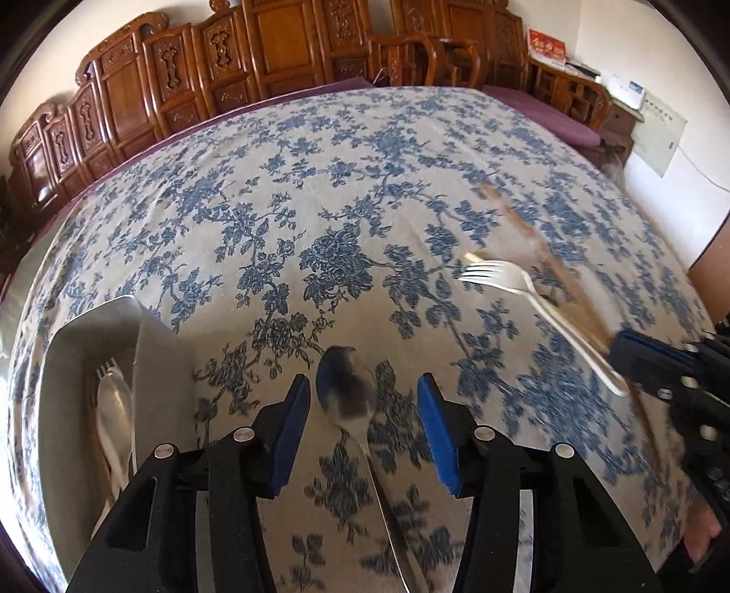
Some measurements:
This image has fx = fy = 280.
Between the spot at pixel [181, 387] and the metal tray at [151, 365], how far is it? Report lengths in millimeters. 30 millimeters.
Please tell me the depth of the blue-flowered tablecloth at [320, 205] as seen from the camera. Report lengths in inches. 8.9 inches.
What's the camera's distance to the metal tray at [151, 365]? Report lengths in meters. 0.107 meters.
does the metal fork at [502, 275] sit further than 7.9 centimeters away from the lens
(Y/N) Y.
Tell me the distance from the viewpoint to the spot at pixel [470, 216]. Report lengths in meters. 0.212 meters.
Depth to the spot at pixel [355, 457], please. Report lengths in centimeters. 12.5 centimeters.
